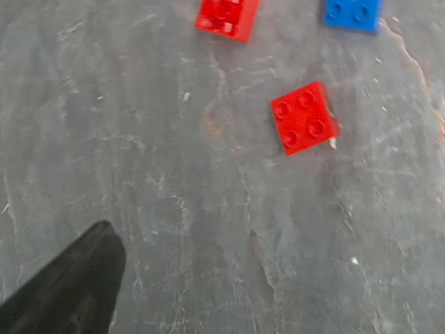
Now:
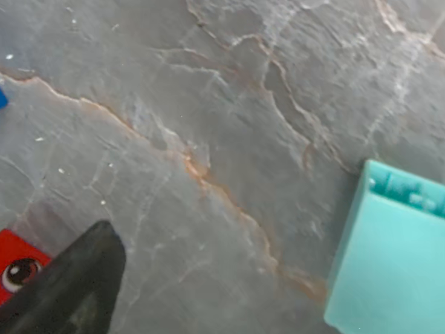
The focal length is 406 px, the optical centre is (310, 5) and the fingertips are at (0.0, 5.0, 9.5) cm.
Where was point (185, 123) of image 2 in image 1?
out of view
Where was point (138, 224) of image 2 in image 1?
[393, 131]
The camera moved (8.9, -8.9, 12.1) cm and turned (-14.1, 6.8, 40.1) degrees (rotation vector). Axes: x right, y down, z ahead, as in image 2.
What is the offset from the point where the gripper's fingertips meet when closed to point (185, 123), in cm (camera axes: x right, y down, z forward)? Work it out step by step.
Match in image 1: out of view, so can't triangulate
Depth: about 11.9 cm
Right of the camera: about -3.7 cm
Down from the camera: about 3.2 cm
From the fingertips = (right, down, depth) - fingertips = (-3.7, 3.2, 11.9) - (0.0, 5.0, 9.5) = (-3.7, -1.8, 2.4) cm
Would closing now pinch that exact spot? no
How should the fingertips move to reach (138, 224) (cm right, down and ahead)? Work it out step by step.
Match in image 1: (393, 131)
Lens distortion: small
Without the rotation = (393, 131) rotated by (14.1, -6.8, -40.1) degrees = (371, -29)
Shift in y = -29 - 224 = -253 px
Pixels from centre = -29 - 5 = -34 px
Depth = (focal length * move down - pixels from centre * move ahead) / shift = (406 * (-8.9) - (-34) * 12.1) / (-253) = (-3613.4 - (-411.4)) / (-253) = -3202 / (-253) = 12.7 cm
Right of the camera: about -5.4 cm
Down from the camera: about 6.3 cm
From the fingertips = (right, down, depth) - fingertips = (-5.4, 6.3, 12.7) - (0.0, 5.0, 9.5) = (-5.4, 1.3, 3.2) cm
Would closing now pinch that exact spot? no
